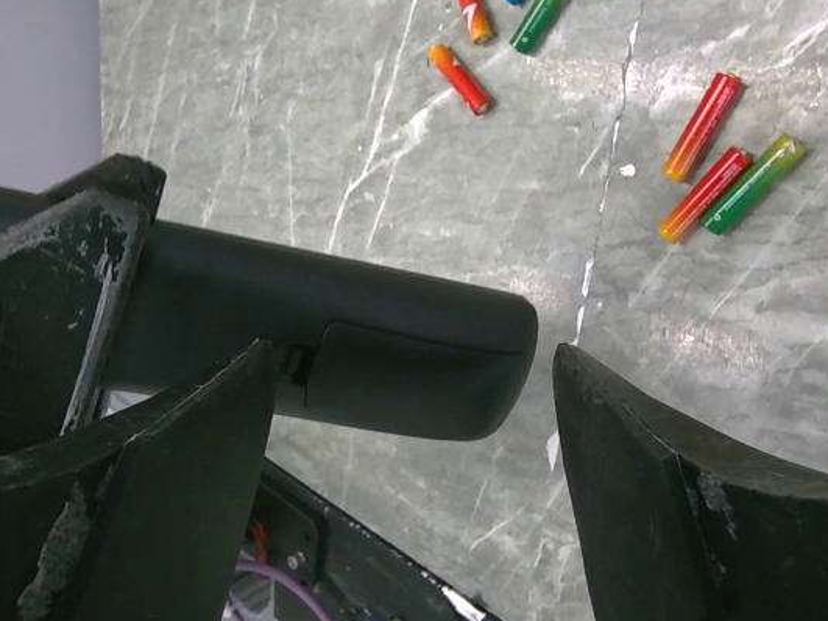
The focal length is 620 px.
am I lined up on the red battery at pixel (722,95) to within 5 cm no
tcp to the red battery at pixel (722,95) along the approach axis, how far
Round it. around 12 cm
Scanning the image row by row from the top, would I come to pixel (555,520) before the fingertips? no
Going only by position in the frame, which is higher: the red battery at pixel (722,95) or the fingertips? the red battery at pixel (722,95)
